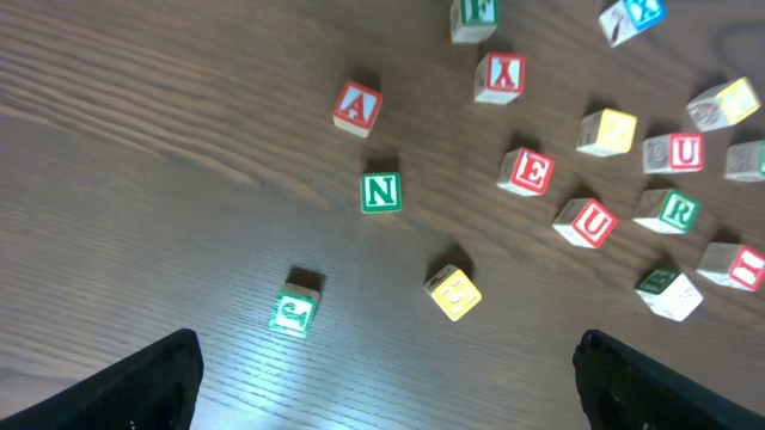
If this photo were rotated 180 degrees, which would then sit nearer the top edge, the yellow-faced cube at pixel (610, 126) or the green-faced cube at pixel (295, 303)?
[A] the green-faced cube [B] the yellow-faced cube
Answer: [A] the green-faced cube
Calling sorted(objects, key=lambda o: o.y) on pixel coordinates with y pointing down, which is first, the yellow block at pixel (736, 99) or the green-faced cube at pixel (295, 303)?
[A] the yellow block [B] the green-faced cube
Answer: [A] the yellow block
Which side of the image is free of the yellow-faced cube at pixel (610, 126), right or left?
[A] right [B] left
Answer: [B] left
